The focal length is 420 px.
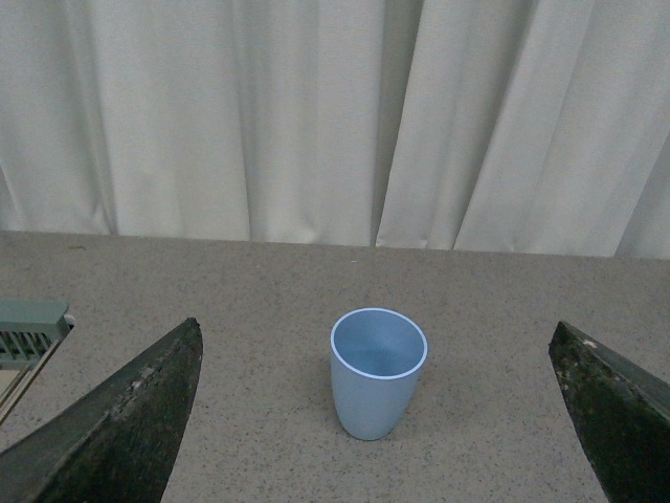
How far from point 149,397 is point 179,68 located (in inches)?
21.42

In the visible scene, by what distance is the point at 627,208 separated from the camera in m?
0.626

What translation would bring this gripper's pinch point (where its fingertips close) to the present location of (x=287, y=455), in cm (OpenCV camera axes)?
(-5.2, 15.4, 26.2)

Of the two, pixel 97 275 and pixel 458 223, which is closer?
pixel 97 275

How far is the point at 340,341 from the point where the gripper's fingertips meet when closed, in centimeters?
26.7

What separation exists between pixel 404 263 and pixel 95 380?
42.3cm

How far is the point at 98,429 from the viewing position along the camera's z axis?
0.064m

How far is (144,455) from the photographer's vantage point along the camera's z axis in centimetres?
7.6

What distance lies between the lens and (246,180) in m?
0.615

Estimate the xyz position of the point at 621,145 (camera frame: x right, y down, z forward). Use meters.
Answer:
(0.400, -0.157, 0.578)

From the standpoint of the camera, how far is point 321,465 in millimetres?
358

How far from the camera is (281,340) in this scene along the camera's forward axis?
1.579 feet

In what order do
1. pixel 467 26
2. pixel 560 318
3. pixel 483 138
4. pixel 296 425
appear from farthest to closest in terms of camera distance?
pixel 483 138
pixel 560 318
pixel 467 26
pixel 296 425

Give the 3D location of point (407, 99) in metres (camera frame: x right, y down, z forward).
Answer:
(0.094, -0.204, 0.536)

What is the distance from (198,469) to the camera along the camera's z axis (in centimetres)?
34.8

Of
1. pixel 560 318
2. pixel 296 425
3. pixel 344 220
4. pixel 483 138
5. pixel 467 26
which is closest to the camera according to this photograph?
pixel 296 425

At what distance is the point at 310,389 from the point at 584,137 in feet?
1.648

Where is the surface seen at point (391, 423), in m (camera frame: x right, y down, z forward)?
(0.049, 0.143, 0.360)

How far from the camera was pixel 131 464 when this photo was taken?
0.235 ft

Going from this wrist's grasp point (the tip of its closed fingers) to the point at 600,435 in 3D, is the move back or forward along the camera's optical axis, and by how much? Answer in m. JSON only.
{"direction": "back", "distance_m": 0.020}

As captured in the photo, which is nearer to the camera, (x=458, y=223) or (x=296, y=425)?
(x=296, y=425)

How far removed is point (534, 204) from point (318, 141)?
0.343 m

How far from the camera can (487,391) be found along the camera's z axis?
0.437m

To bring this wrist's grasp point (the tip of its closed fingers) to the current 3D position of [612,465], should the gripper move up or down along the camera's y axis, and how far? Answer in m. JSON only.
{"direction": "down", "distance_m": 0.021}

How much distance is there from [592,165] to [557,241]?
13.0cm

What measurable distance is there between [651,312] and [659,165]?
22.2 cm

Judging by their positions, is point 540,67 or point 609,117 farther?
point 609,117
